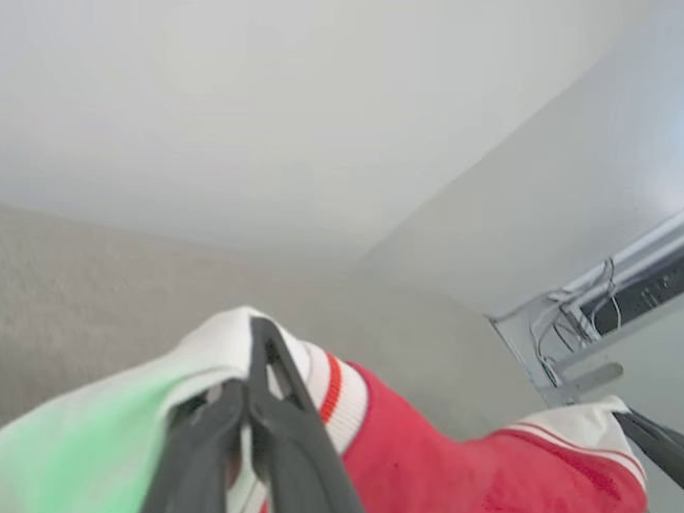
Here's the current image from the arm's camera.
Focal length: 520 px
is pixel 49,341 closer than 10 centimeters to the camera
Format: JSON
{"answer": false}

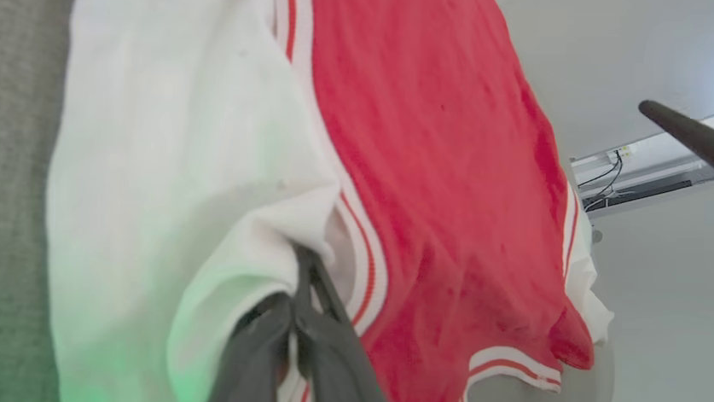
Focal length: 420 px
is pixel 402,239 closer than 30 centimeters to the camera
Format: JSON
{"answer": true}

